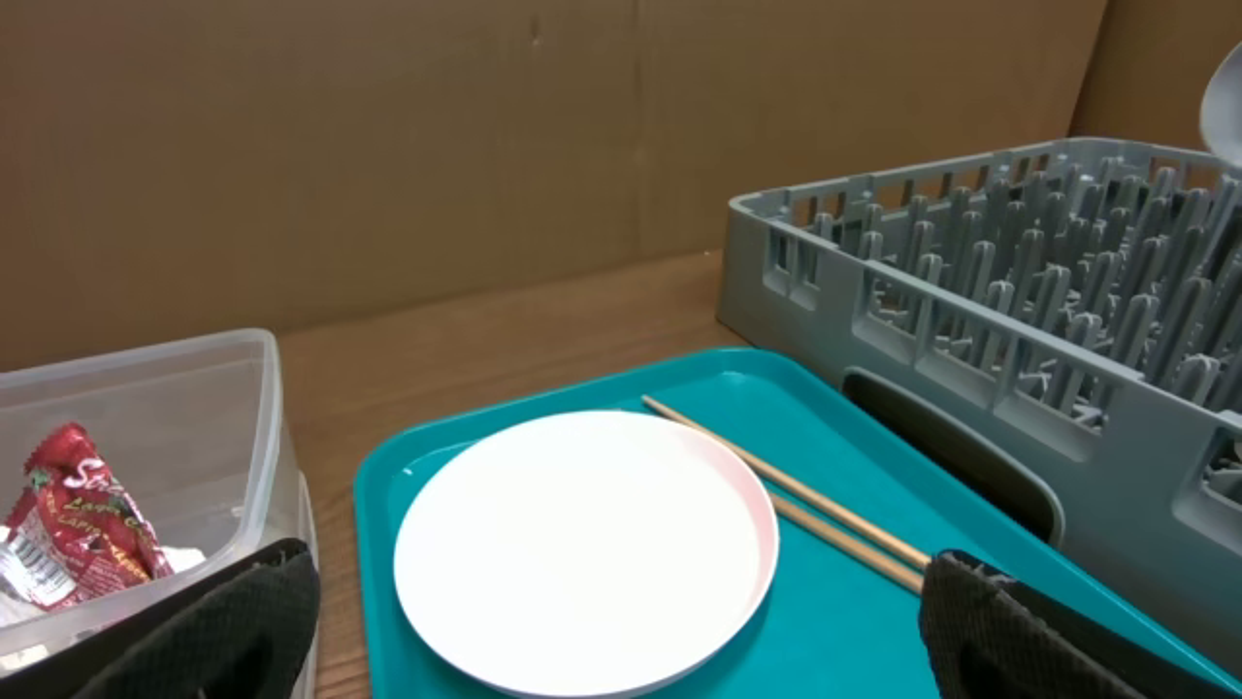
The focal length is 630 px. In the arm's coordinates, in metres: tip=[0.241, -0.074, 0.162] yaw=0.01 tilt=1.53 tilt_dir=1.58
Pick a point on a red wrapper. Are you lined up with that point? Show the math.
Red wrapper: at (84, 544)
Where the gripper would land if it went straight down: below the picture
Error right in the picture ≈ -0.213 m
Error up in the picture ≈ 0.111 m
Picture right, in the arm's axes = (cos(yaw), sin(yaw)) = (cos(0.01), sin(0.01)) = (1.000, 0.010)
Picture up, in the arm's axes = (-sin(yaw), cos(yaw)) = (-0.010, 1.000)
Move = error right * picture right + error up * picture up = -0.213 * (1.000, 0.010) + 0.111 * (-0.010, 1.000) = (-0.214, 0.109) m
New position = tip + move = (0.241, -0.074) + (-0.214, 0.109) = (0.027, 0.035) m
Distance to move = sqrt((-0.214)^2 + 0.109^2) = 0.240 m
Lined up (within 0.02 m)? 0.240 >= 0.02, so no
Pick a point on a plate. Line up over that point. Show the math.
Plate: at (585, 560)
Where the gripper would land if it went straight down: below the picture
Error right in the picture ≈ -0.022 m
Error up in the picture ≈ 0.159 m
Picture right, in the arm's axes = (cos(yaw), sin(yaw)) = (cos(0.01), sin(0.01)) = (1.000, 0.010)
Picture up, in the arm's axes = (-sin(yaw), cos(yaw)) = (-0.010, 1.000)
Move = error right * picture right + error up * picture up = -0.022 * (1.000, 0.010) + 0.159 * (-0.010, 1.000) = (-0.024, 0.159) m
New position = tip + move = (0.241, -0.074) + (-0.024, 0.159) = (0.217, 0.085) m
Distance to move = sqrt((-0.024)^2 + 0.159^2) = 0.161 m
Lined up before the move (within 0.02 m)? 0.161 >= 0.02, so no
